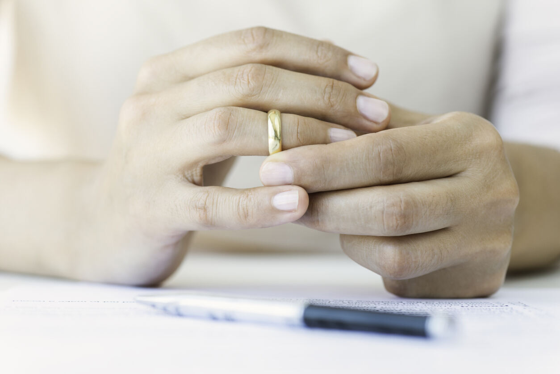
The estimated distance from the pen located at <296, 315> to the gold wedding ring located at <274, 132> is nine centimetres.
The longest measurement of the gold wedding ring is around two centimetres.
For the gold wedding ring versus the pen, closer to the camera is the pen.
